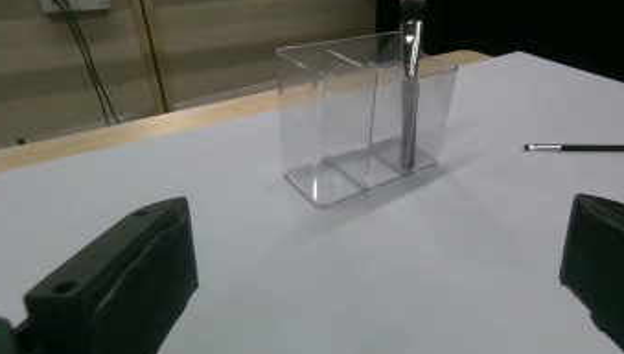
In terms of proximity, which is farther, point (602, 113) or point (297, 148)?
point (602, 113)

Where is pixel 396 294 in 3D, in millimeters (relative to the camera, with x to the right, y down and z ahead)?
(49, 67, 225)

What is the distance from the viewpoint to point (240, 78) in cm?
163.4

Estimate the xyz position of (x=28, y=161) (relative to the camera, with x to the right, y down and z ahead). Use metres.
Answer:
(-0.263, -0.014, 0.389)

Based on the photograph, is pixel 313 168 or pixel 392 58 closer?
pixel 313 168

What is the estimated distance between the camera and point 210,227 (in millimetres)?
275

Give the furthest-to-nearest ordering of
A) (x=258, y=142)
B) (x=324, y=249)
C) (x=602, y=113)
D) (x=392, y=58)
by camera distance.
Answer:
(x=602, y=113), (x=258, y=142), (x=392, y=58), (x=324, y=249)

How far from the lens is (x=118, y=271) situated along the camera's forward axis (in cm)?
6.7

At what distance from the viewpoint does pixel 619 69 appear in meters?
0.875

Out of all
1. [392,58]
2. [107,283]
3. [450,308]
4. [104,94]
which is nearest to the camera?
[107,283]

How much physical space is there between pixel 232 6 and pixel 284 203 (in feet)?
4.507

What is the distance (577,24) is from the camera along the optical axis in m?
0.944

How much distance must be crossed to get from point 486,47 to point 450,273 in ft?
3.908

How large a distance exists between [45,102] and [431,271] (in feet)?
4.505

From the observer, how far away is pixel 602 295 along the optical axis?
7.8 centimetres

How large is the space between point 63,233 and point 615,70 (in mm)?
1103

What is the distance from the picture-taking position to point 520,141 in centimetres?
37.7

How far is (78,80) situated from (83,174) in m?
1.134

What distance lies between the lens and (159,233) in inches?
3.10

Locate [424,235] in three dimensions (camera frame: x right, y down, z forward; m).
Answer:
(0.077, 0.040, 0.267)

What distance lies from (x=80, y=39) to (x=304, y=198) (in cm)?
123.3

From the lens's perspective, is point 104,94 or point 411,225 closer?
point 411,225

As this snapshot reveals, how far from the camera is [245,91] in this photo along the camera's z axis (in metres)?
1.669
